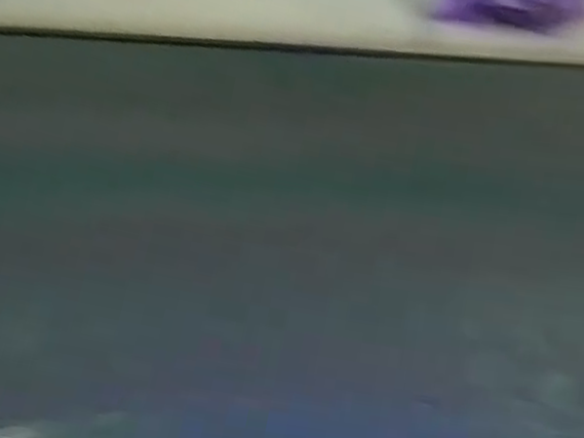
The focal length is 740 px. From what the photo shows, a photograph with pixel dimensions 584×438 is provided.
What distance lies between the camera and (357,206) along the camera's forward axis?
91.6 cm

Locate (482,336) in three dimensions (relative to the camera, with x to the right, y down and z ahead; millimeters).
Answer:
(222, 137, 834)

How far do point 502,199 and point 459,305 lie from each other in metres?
0.139

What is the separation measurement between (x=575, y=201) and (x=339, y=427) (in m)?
0.407

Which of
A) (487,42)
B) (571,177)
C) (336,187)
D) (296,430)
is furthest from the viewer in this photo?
(487,42)

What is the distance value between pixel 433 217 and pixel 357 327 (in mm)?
163

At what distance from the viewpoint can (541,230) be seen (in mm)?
841

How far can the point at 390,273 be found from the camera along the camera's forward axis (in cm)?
88.7

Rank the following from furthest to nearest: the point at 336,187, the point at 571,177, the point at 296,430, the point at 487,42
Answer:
1. the point at 487,42
2. the point at 336,187
3. the point at 571,177
4. the point at 296,430

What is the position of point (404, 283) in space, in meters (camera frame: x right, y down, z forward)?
(0.138, 0.078, 0.882)

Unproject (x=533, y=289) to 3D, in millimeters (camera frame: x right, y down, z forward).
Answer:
(280, 82, 826)

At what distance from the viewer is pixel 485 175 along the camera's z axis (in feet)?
2.902

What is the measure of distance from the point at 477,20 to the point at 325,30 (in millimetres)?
277

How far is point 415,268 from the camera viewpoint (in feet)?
2.900

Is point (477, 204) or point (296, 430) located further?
point (477, 204)

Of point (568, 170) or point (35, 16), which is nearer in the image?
point (568, 170)

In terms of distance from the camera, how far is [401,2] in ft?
4.292

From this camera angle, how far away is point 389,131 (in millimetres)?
923

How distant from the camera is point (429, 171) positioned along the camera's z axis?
2.980 ft

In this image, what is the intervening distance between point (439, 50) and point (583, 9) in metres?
0.287

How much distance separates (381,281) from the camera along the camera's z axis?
887 millimetres

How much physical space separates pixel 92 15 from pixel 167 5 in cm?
12.6

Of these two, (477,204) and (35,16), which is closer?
(477,204)
